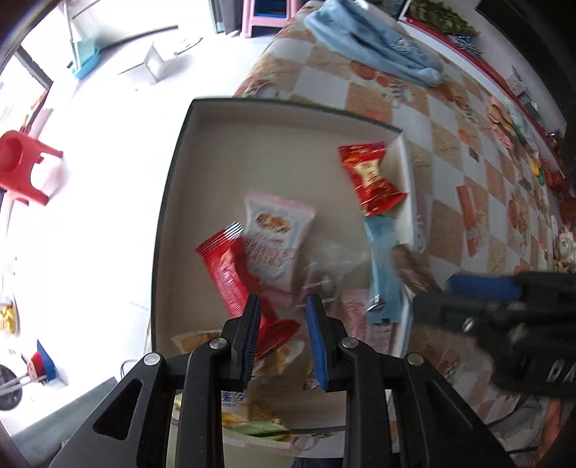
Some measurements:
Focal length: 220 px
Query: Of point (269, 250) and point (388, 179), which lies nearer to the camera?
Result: Point (269, 250).
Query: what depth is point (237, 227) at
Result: Approx. 0.174 metres.
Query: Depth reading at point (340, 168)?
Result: Approx. 0.211 metres.
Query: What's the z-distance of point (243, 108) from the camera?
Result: Approx. 0.187 metres.
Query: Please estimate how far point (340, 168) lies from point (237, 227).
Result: Approx. 0.120 metres.
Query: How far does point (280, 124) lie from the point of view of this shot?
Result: Approx. 0.210 metres.
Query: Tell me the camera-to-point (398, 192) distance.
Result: Approx. 0.191 metres.
